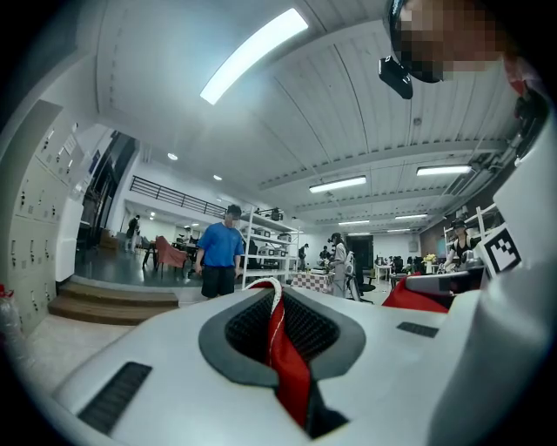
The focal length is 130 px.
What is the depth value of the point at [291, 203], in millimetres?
4694
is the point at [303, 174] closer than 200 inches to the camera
yes
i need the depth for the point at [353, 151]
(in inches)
79.3
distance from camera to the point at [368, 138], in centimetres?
166.8
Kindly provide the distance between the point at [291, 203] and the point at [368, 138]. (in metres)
3.251
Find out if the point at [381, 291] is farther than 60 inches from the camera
yes
